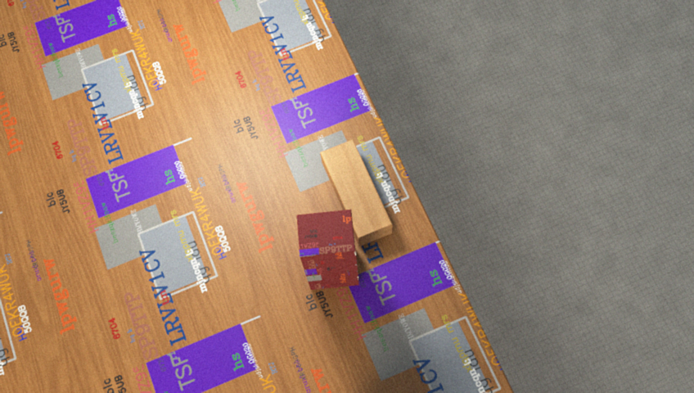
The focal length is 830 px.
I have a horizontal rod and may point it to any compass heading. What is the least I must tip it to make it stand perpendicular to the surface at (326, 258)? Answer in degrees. approx. 0°
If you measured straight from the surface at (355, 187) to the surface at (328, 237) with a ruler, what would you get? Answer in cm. approx. 14.3 cm
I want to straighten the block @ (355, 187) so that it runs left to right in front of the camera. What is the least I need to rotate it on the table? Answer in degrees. approx. 67°
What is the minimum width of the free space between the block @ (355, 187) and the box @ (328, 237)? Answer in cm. approx. 0.5 cm
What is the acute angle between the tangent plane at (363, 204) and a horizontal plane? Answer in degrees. approx. 0°
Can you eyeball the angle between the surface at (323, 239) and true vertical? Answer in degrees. approx. 90°
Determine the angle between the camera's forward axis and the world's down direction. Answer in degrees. approx. 21°
